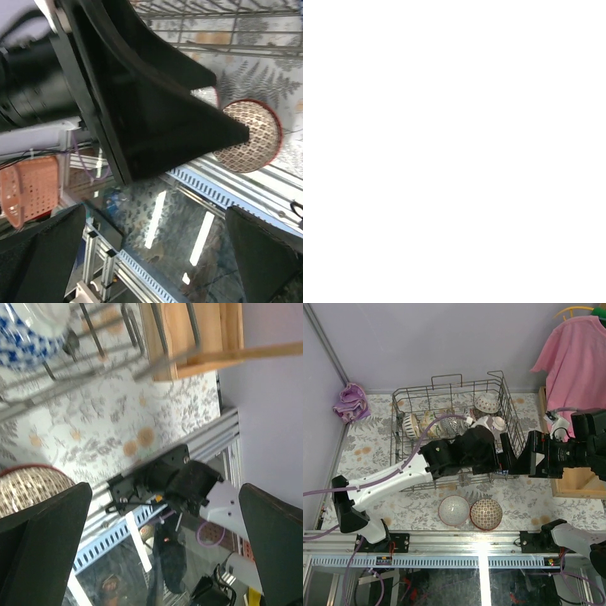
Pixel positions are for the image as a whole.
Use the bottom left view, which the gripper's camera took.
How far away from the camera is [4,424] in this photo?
33.6 centimetres

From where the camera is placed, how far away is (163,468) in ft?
1.550

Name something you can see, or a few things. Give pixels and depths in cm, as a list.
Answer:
- blue zigzag bowl (10,329): 22.3 cm

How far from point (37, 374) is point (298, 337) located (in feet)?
1.615

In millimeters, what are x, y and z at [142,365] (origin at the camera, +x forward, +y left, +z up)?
(454, 16, 162)

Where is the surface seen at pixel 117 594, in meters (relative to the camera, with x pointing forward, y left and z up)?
(0.510, 0.071, -0.289)

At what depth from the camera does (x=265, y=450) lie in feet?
2.159

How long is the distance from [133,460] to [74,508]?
350mm

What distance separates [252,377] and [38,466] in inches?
20.78

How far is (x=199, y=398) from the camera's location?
1.865 feet

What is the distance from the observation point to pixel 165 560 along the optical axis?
58.9 centimetres

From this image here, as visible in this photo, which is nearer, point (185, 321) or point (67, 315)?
point (67, 315)

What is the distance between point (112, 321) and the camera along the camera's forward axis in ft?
1.325

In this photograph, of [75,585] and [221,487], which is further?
[75,585]

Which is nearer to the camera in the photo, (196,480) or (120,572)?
(196,480)

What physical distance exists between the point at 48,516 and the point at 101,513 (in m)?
0.363

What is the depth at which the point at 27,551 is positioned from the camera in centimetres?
8.8

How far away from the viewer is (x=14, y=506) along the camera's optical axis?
0.958ft
